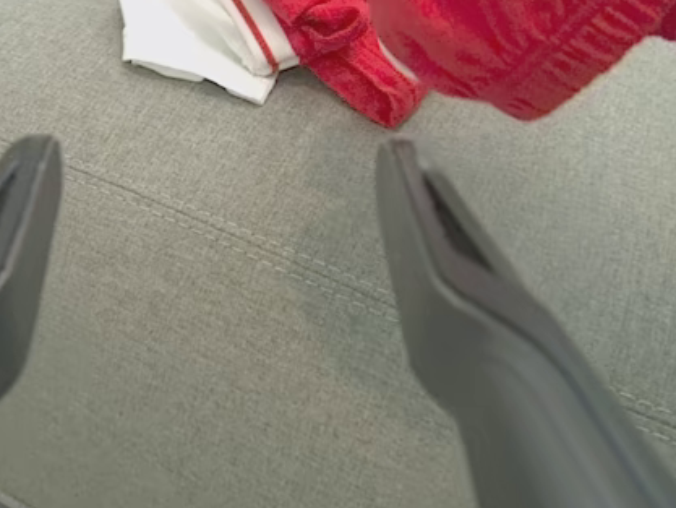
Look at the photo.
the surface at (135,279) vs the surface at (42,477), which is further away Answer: the surface at (42,477)
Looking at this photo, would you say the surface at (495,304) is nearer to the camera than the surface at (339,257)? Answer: yes
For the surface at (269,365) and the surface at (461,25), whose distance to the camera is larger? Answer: the surface at (269,365)
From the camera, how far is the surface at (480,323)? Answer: 9.5 centimetres
